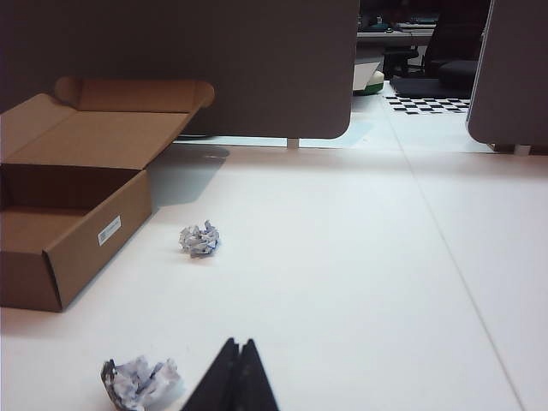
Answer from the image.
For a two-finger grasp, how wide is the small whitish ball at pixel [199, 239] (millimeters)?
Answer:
Best guess: 43 millimeters.
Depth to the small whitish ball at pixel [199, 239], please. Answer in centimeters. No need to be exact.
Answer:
Approximately 41 centimeters.
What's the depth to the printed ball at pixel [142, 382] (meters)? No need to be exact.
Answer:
Somewhere near 0.26 meters.
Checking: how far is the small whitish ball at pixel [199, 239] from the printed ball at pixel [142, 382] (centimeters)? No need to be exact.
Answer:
That's roughly 17 centimeters.
